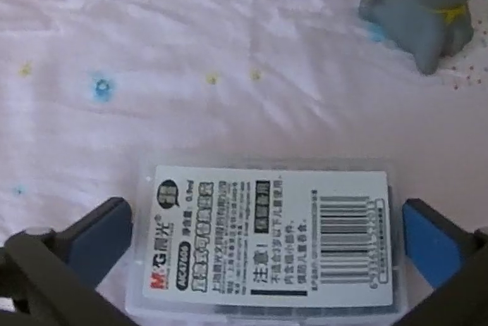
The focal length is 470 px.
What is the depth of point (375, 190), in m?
0.151
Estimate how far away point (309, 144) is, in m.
0.169
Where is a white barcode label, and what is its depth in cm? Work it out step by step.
Location: (231, 235)
Edge pixels: (148, 234), (391, 241)
Span in pixels = √((391 - 148)² + (241 - 234)²) = 243 px
Physical span ≈ 7.8 cm
Distance from the camera = focal length · physical span / span in pixels = 470 · 7.8 / 243 = 15.1 cm
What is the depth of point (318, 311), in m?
0.135
